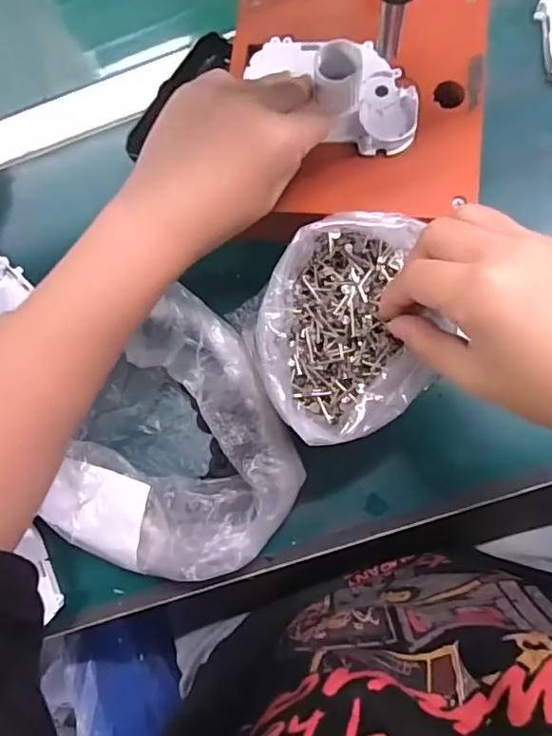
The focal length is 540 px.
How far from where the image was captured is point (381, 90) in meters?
0.32

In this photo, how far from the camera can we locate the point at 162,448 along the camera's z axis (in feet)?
1.20

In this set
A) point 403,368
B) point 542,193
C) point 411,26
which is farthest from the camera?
point 542,193

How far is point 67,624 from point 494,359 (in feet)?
1.02

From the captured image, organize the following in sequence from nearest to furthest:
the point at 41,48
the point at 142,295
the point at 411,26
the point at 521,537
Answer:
the point at 142,295, the point at 411,26, the point at 41,48, the point at 521,537

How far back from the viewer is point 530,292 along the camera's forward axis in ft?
0.66

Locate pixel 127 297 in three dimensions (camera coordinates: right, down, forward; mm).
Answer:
(-66, -31, 240)

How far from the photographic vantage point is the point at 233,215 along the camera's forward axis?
0.26 meters

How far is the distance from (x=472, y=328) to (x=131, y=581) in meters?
0.27

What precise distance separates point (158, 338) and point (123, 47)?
0.25m

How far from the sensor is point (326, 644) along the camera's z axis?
29.2 cm

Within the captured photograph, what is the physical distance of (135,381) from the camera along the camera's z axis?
1.241 ft

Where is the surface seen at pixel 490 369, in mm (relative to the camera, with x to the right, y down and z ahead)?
(85, 1, 218)

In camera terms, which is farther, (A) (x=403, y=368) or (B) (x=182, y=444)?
(B) (x=182, y=444)

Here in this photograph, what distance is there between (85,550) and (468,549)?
31.7 centimetres

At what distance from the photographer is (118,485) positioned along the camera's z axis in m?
0.33

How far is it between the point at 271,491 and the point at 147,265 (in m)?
0.16

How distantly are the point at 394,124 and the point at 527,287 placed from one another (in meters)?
0.16

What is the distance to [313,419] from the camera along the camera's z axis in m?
0.28

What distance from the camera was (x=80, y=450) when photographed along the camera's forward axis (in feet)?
1.11

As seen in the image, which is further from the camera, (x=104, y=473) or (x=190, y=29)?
(x=190, y=29)

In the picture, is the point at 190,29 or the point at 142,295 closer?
the point at 142,295

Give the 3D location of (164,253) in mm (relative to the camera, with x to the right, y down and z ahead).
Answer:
(-51, -52, 248)
